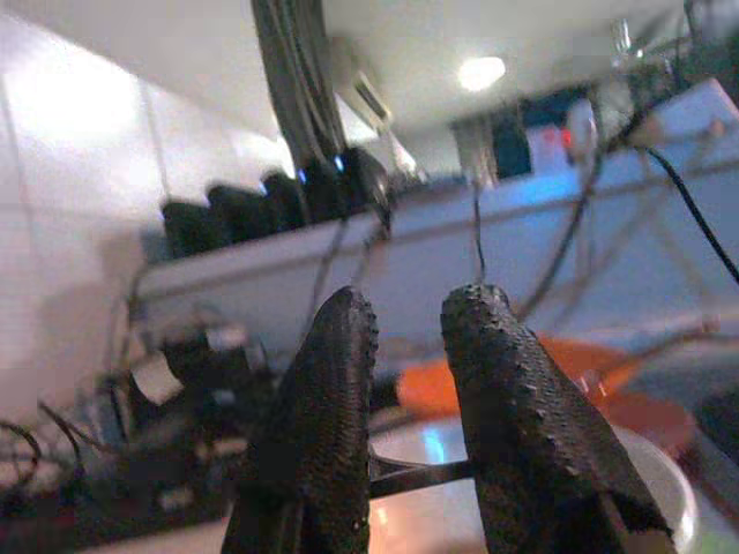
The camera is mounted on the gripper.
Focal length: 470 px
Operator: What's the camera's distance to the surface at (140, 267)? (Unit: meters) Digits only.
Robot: 0.734
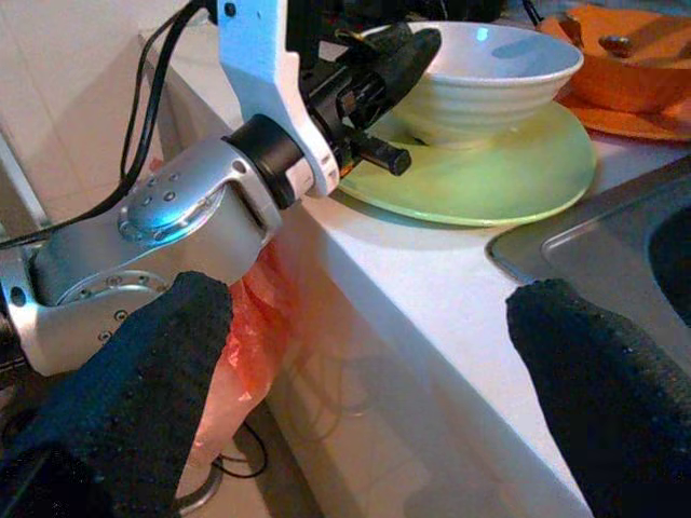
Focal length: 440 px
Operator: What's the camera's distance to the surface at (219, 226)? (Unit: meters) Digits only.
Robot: 0.191
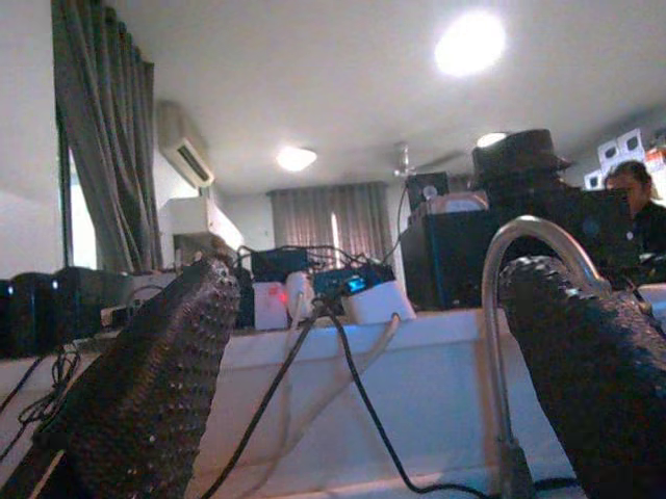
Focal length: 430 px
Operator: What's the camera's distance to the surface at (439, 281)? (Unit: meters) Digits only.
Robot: 0.633
